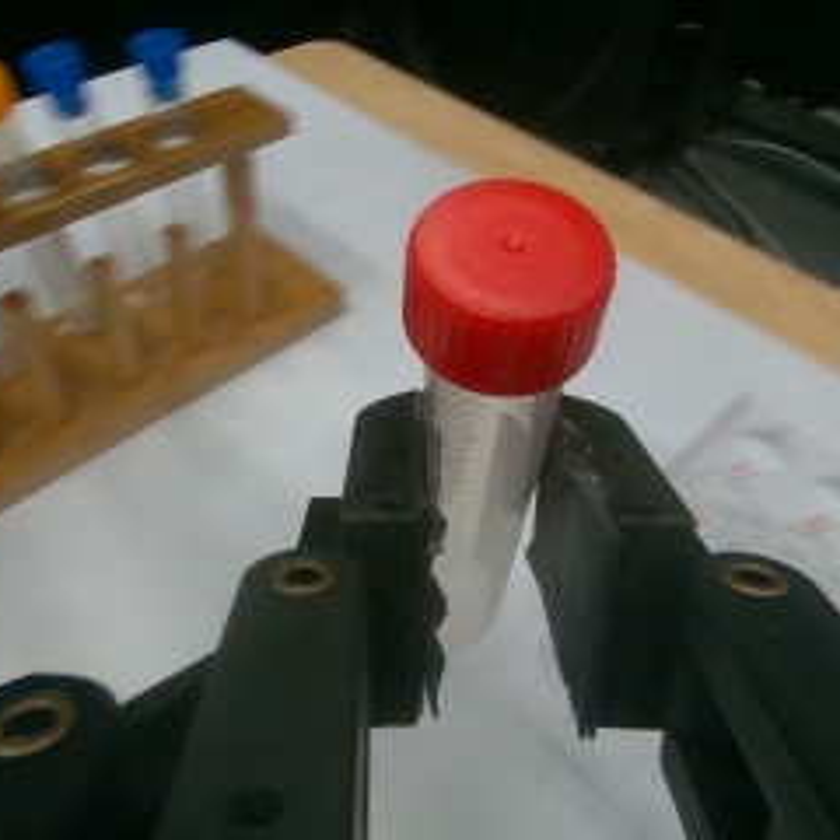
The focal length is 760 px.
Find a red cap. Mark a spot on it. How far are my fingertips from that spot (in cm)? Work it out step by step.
Where the fingertips would meet: pixel (468, 463), depth ≈ 11.2 cm
Red cap: pixel (509, 267), depth ≈ 5.9 cm
Ahead = object depth − fingertip depth = 5.9 − 11.2 = -5.3 cm
Right of the fingertips ≈ -0.1 cm
Down from the fingertips ≈ -1.8 cm
Straight-line distance = √(ahead² + right² + down²) = √((-5.3)² + (-0.1)² + (-1.8)²) = 5.6 cm
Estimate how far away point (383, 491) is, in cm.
7.8
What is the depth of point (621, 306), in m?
0.376
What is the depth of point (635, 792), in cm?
22.3
